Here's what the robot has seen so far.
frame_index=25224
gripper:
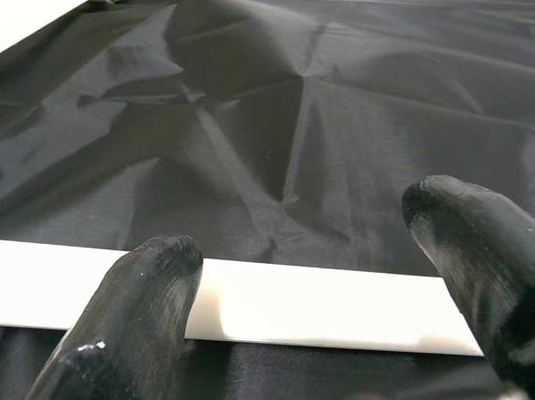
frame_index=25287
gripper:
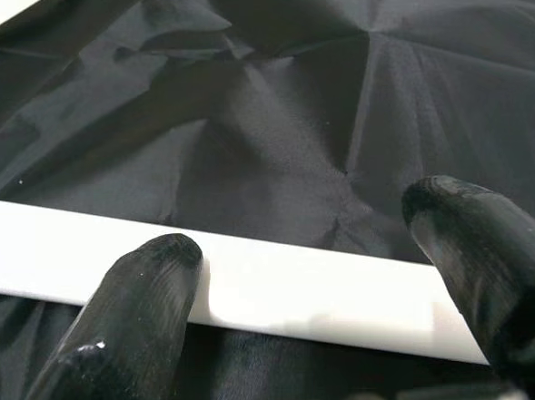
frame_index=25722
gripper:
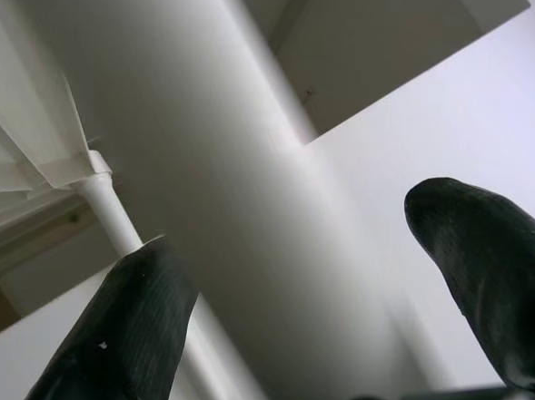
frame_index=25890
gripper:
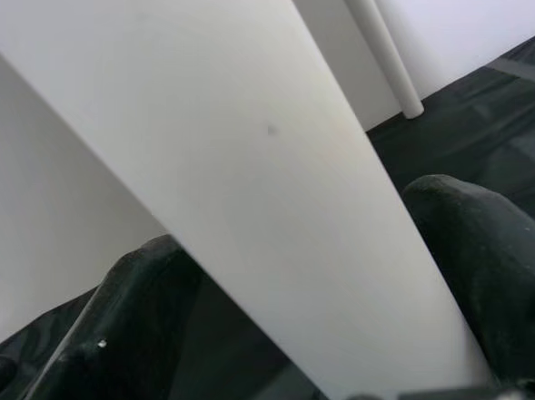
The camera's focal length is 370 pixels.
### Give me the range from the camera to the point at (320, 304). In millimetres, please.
61

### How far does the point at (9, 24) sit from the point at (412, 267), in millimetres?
79

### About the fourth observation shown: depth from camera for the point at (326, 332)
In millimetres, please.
63

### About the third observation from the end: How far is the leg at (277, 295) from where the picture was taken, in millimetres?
112

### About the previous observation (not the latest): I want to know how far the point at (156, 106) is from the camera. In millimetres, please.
67

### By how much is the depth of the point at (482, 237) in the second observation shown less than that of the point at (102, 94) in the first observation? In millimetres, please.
182

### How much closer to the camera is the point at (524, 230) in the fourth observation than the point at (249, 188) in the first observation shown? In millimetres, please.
122

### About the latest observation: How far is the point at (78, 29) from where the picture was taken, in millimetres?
61

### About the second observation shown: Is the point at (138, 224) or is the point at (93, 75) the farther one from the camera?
point at (93, 75)

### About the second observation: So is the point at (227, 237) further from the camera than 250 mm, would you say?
Nope

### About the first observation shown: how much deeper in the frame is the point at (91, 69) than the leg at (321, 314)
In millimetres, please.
144

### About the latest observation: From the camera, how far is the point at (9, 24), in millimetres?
61

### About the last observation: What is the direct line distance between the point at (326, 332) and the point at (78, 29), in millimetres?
66

